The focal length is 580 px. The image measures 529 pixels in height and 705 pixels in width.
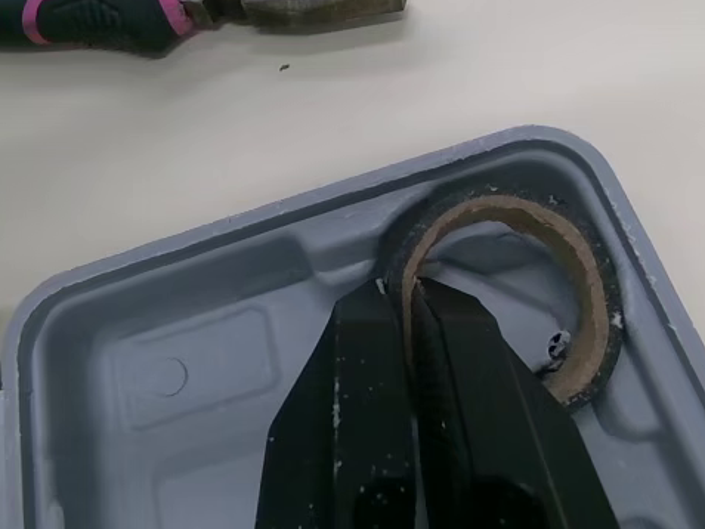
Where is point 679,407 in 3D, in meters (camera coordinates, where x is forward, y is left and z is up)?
(0.092, -0.052, -0.023)

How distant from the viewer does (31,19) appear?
0.487 feet

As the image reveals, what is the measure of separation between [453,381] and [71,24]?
138mm

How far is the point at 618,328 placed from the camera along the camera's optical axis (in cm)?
9.5

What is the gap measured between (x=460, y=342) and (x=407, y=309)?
0.02 metres

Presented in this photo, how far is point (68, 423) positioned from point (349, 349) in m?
0.07

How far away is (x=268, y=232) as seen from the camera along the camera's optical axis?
0.360 ft

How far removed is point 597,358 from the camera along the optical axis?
94 mm

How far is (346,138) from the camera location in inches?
5.38

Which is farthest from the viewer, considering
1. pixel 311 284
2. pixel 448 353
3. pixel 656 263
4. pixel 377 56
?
pixel 377 56

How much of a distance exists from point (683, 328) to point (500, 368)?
40 mm

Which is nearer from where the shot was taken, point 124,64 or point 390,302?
point 390,302

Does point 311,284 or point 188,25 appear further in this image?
point 188,25

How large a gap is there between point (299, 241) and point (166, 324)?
3.5 centimetres

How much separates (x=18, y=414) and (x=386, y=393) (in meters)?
0.08

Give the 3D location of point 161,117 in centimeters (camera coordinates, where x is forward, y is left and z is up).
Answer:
(14.7, 4.9, 3.8)

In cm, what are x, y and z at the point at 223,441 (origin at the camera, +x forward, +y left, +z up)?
(11.1, 2.5, -3.4)

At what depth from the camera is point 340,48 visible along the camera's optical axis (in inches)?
5.72

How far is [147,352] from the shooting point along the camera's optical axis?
0.12 m

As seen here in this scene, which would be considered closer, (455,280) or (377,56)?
(455,280)

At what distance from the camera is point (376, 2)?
137mm

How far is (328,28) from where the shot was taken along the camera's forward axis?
0.482ft

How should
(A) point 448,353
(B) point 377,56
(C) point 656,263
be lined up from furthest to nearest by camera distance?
(B) point 377,56, (C) point 656,263, (A) point 448,353
